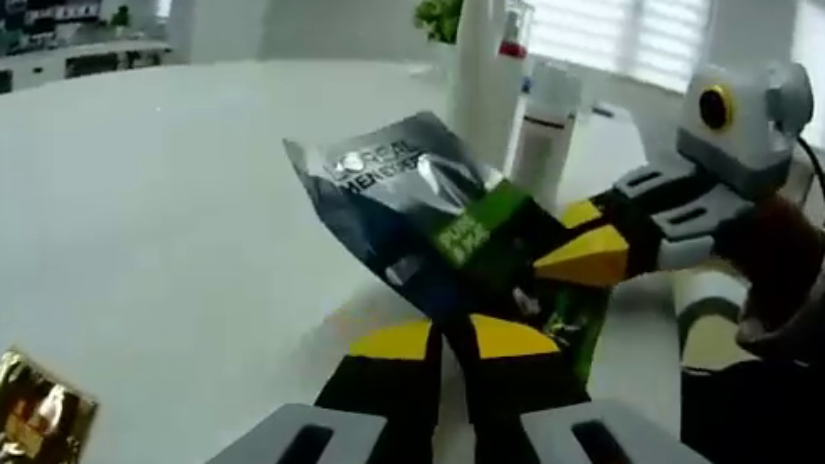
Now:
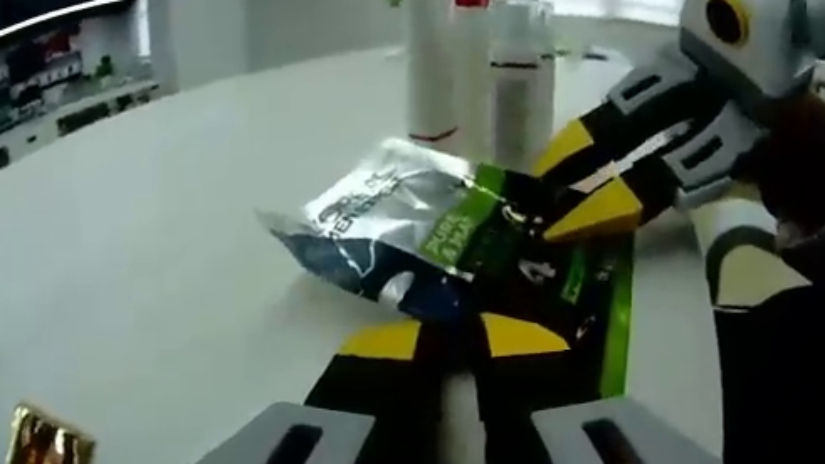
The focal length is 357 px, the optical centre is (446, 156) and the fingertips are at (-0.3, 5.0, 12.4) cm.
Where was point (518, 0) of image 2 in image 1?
[555, 64]
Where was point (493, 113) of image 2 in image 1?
[516, 161]
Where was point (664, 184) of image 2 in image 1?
[651, 237]
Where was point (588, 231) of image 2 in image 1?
[576, 272]
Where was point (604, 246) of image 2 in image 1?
[582, 299]
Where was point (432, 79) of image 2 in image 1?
[470, 123]
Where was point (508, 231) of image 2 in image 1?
[510, 252]
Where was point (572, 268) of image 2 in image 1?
[554, 310]
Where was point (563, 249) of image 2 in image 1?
[551, 289]
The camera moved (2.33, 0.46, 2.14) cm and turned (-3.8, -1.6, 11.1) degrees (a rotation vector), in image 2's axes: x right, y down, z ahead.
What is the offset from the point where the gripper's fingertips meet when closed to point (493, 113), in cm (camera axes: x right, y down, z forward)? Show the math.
Same point in image 1: (516, 161)
Lens distortion: small
Without the rotation = (516, 161) rotated by (3.8, 1.6, -11.1) degrees = (524, 123)
Parallax in x = 524 - 493 = 31 px
Pixels from centre = 524 - 446 = 78 px
Depth = (focal length * move right - pixels from centre * move ahead) / parallax = (357 * 2.33 - 78 * 2.14) / 31 = (831.81 - 166.92) / 31 = 664.89 / 31 = 21.4 cm
Right of the camera = (x - centre x) * depth / focal length = (493 - 446) * 21.4 / 357 = 2.8 cm
Down from the camera = (y - centre y) * depth / focal length = (113 - 156) * 21.4 / 357 = -2.6 cm
Offset = (right, down, depth) - fingertips = (2.8, -2.6, 21.4) - (-0.3, 5.0, 12.4) = (3.1, -7.6, 9.0) cm
Between the fingers? no
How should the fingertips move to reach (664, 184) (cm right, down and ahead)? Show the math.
Same point in image 1: (651, 237)
Lens distortion: too large to triangulate
Depth: about 14.3 cm
Right of the camera: about 10.1 cm
Down from the camera: about 1.3 cm
Offset = (right, down, depth) - fingertips = (10.1, 1.3, 14.3) - (-0.3, 5.0, 12.4) = (10.4, -3.7, 1.9) cm
Between the fingers? no
